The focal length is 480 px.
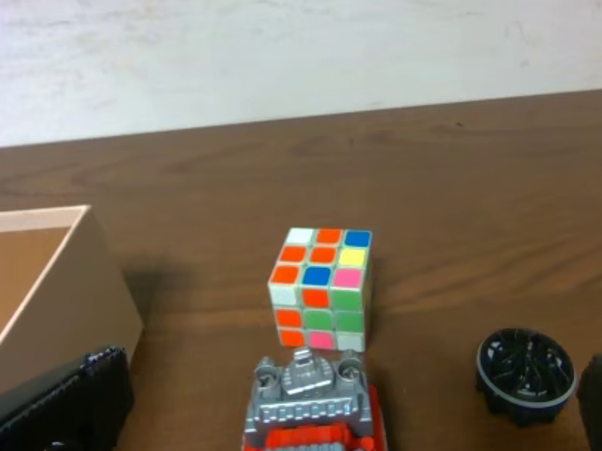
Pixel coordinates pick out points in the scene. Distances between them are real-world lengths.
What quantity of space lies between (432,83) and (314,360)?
461 millimetres

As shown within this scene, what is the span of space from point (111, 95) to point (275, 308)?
0.420m

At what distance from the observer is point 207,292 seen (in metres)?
0.365

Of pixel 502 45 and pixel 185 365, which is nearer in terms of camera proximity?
pixel 185 365

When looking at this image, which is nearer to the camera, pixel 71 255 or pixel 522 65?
pixel 71 255

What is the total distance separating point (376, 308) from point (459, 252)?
8.7cm

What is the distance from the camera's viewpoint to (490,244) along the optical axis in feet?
1.204

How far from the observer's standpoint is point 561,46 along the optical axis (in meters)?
0.556

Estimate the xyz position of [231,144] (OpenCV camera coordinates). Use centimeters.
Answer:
(-7.9, -9.5, 56.6)

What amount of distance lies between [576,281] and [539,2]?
0.374 m

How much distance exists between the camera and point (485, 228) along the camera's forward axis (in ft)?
1.257

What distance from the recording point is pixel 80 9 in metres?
0.536

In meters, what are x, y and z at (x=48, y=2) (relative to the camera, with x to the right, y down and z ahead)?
(-0.268, -0.239, 0.532)

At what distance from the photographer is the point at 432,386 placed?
0.897 ft

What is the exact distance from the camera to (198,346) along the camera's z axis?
0.323 meters

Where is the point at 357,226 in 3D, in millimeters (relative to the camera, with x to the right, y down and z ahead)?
(49, 1, 407)

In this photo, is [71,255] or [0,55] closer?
[71,255]

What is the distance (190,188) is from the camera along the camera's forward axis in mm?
492

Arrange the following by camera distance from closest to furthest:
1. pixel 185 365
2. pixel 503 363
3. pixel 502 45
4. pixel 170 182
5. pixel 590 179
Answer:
pixel 503 363 < pixel 185 365 < pixel 590 179 < pixel 170 182 < pixel 502 45

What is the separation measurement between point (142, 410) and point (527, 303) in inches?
9.88

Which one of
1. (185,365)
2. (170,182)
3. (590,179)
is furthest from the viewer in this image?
(170,182)

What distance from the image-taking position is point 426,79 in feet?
1.906

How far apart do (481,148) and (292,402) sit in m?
0.381
